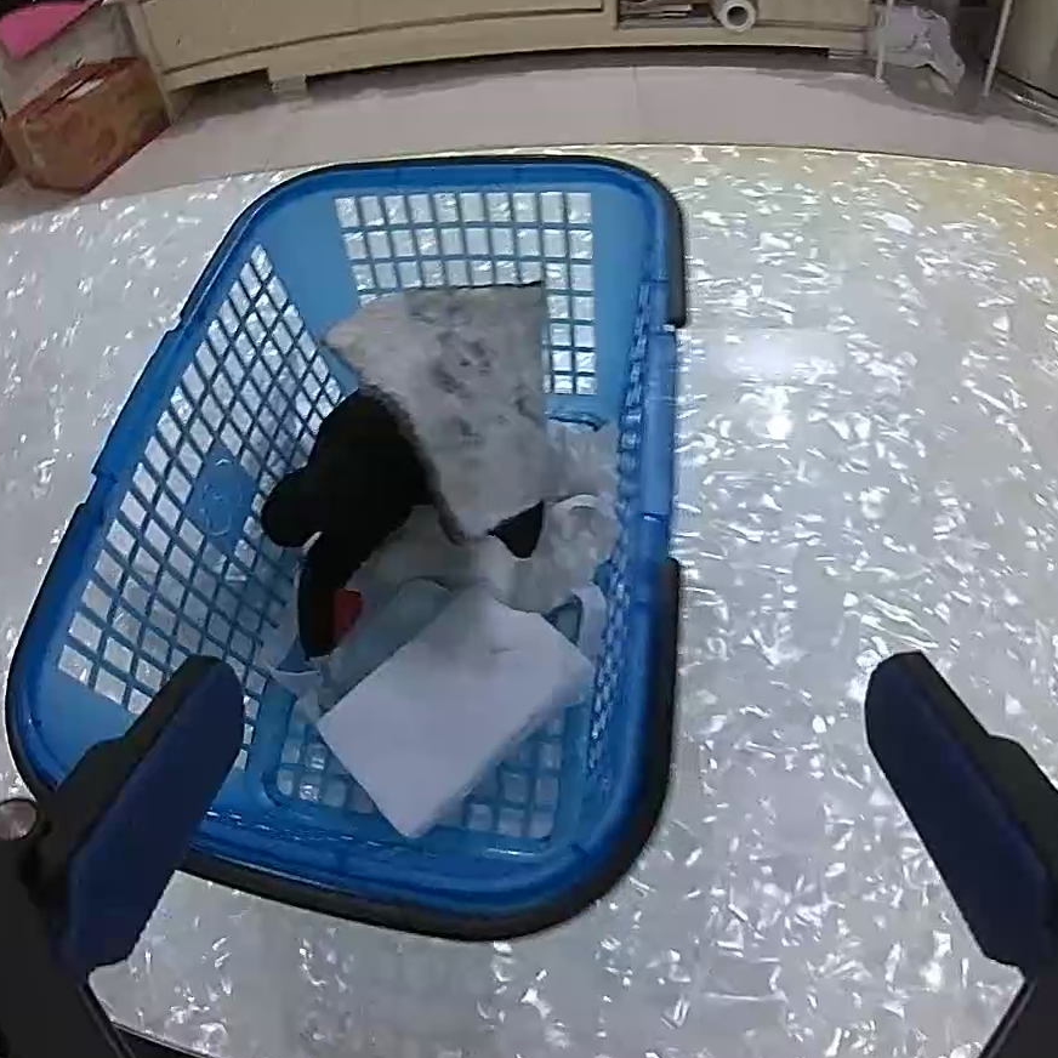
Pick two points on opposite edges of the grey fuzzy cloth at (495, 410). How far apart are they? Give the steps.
Physical size: about 8.9 cm
Opposite edges: (418, 290), (545, 487)
Size in the image = sqrt((545 - 418)^2 + (487 - 290)^2) = 234 px
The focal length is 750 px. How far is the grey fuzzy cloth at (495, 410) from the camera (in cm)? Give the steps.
Depth = focal length * physical size / size in the image = 750 * 8.9 / 234 = 28.5 cm
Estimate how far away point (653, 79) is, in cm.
146.2
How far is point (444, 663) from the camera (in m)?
0.261
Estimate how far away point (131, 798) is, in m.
0.070
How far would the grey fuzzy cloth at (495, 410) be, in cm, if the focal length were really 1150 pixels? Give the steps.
Depth = focal length * physical size / size in the image = 1150 * 8.9 / 234 = 43.7 cm
